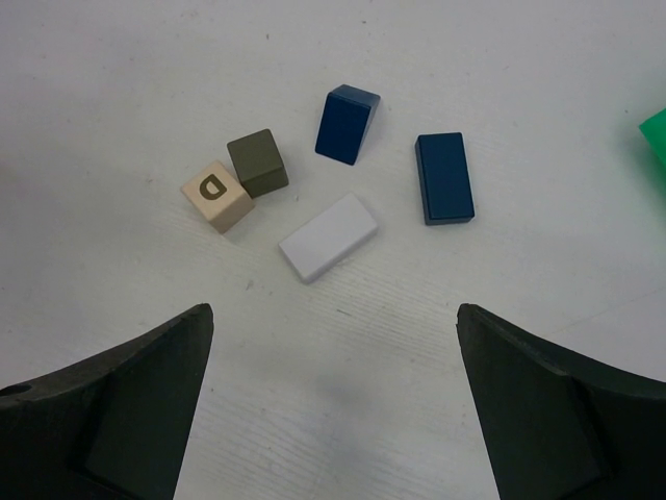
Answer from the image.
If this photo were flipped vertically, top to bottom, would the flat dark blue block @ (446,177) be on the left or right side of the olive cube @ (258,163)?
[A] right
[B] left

A

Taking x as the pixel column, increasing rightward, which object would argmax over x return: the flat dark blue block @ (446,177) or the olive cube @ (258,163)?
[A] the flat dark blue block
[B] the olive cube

A

